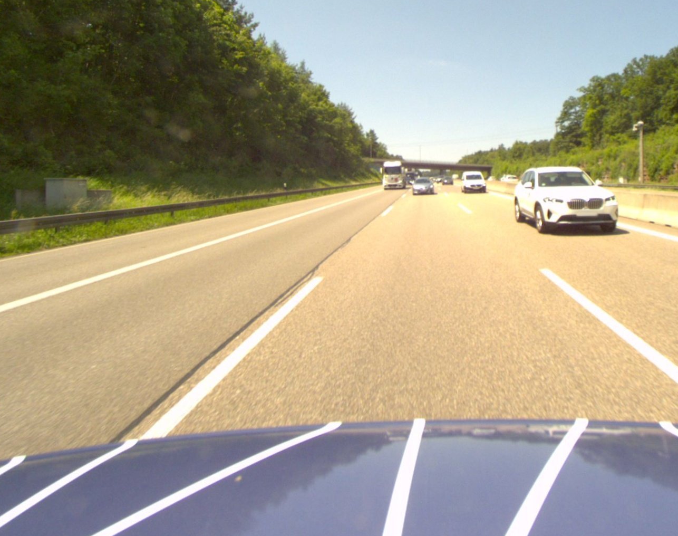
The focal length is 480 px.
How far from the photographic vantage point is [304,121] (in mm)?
74489

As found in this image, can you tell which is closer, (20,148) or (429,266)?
(429,266)

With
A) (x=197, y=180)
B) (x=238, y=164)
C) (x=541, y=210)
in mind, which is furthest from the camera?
(x=238, y=164)

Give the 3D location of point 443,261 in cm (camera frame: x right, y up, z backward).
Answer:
(209, 14, -926)

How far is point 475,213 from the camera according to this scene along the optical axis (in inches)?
740

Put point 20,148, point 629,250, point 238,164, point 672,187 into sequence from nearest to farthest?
point 629,250 → point 20,148 → point 238,164 → point 672,187

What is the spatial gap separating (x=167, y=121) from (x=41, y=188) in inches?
720

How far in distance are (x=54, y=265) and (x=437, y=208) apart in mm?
15668

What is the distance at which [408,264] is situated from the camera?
912 centimetres

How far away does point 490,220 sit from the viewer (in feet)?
52.8

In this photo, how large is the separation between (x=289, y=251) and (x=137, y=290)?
3.76 meters

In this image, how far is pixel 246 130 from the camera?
47627 millimetres

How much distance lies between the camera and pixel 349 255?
34.5ft

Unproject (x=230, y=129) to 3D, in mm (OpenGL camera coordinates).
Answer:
(-9548, 12720, -44410)

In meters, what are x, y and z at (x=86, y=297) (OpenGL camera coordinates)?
(-3.67, -0.33, -8.17)

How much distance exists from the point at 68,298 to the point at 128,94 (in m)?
29.8

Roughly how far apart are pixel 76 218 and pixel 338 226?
7491mm

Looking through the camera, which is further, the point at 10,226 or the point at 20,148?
the point at 20,148

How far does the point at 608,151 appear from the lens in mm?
69479

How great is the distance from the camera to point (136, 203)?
70.7ft

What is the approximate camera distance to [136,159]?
2959cm

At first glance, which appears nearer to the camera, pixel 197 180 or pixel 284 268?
pixel 284 268

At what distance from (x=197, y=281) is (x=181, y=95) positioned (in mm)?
30969
